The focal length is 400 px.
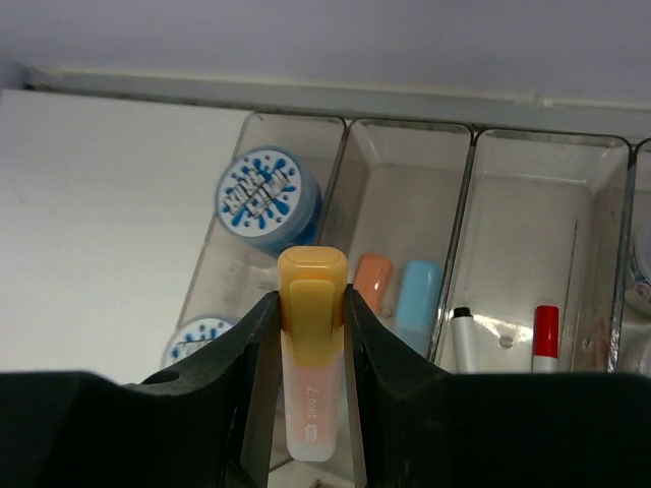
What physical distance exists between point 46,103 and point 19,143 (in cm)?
5.6

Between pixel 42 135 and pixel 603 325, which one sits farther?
pixel 42 135

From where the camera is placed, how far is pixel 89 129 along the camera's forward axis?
425 millimetres

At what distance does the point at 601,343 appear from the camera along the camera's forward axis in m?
0.217

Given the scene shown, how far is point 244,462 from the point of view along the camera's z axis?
77 millimetres

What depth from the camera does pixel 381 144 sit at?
0.943ft

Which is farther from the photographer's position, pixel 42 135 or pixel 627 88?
pixel 42 135

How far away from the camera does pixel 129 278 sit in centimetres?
35.0

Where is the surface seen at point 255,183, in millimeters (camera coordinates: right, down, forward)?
(-44, -39, 248)

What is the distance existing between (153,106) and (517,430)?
44.7cm

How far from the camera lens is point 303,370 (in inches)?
6.06

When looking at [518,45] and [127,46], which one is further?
[127,46]

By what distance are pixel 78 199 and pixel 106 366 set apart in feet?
0.573

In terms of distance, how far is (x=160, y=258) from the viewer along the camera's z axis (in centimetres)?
34.5

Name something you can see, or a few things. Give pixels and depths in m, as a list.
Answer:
- orange stick (373, 280): 0.265 m
- roll (267, 198): 0.242 m
- bins (460, 234): 0.269 m

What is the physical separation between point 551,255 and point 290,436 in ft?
0.619

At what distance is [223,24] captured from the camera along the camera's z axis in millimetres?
330

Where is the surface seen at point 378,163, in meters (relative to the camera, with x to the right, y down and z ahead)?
(0.038, -0.063, 0.300)
